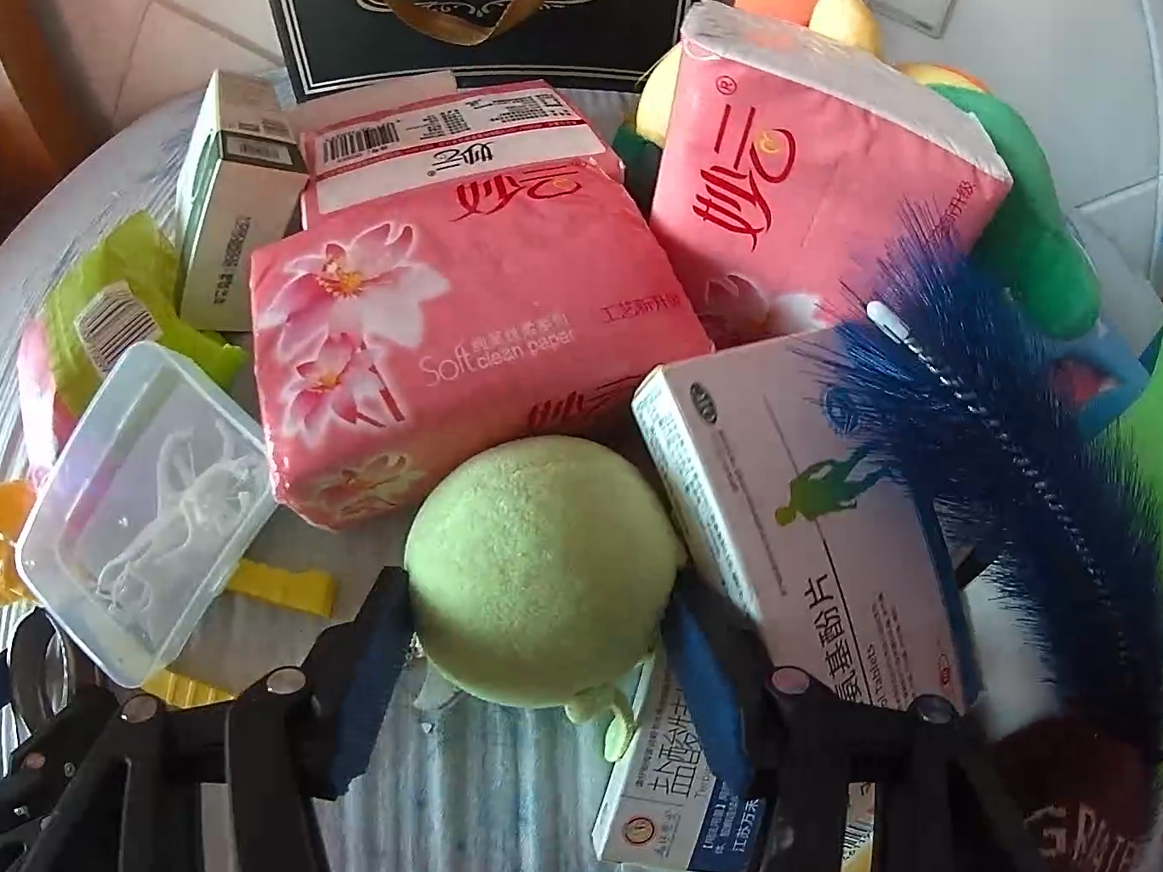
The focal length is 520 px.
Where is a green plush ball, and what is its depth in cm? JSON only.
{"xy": [543, 568], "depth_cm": 9.8}
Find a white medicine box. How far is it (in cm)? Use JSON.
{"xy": [806, 517], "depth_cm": 10.3}
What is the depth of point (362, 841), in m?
0.11
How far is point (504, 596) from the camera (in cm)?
9.8
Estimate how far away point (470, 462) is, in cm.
11.5
